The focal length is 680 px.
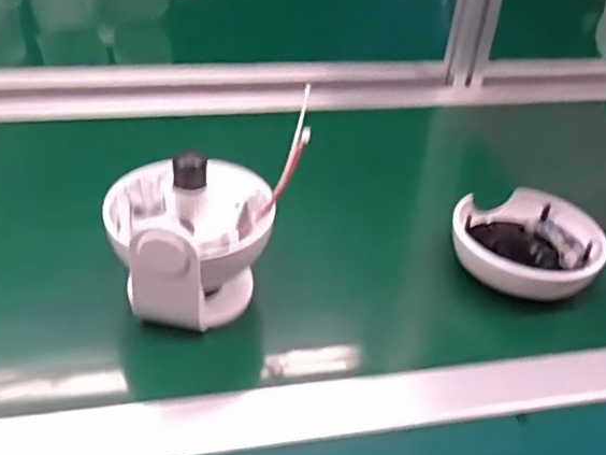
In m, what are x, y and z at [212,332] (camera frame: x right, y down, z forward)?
(-0.066, 0.076, 0.489)

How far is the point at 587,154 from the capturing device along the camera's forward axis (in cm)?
82.5

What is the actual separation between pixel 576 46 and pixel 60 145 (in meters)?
1.509

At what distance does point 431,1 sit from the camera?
4.457ft

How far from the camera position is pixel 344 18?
1454 mm

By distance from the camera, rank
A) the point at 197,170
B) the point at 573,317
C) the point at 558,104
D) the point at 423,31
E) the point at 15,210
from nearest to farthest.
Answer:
1. the point at 197,170
2. the point at 573,317
3. the point at 558,104
4. the point at 15,210
5. the point at 423,31

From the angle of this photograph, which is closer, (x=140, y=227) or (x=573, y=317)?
(x=140, y=227)

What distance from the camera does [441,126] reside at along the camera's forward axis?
954 millimetres

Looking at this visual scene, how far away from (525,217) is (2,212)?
0.907 metres

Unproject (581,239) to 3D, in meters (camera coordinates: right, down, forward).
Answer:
(0.231, 0.010, 0.566)

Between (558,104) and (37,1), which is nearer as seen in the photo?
(558,104)

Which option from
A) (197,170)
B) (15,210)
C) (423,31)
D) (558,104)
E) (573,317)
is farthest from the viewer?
(423,31)

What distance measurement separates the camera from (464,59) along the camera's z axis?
846mm

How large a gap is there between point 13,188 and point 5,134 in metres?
0.094

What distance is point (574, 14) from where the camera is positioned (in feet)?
6.313

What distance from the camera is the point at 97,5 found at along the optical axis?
1304 millimetres

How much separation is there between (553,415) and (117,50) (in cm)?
118.7

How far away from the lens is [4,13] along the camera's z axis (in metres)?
1.311

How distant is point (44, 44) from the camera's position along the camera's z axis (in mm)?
1272

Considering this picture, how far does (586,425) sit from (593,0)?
170.8 cm

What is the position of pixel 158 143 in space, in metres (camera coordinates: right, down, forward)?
(-0.259, -0.150, 1.205)

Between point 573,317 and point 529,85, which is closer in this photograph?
point 573,317

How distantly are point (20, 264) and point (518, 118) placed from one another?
854 mm
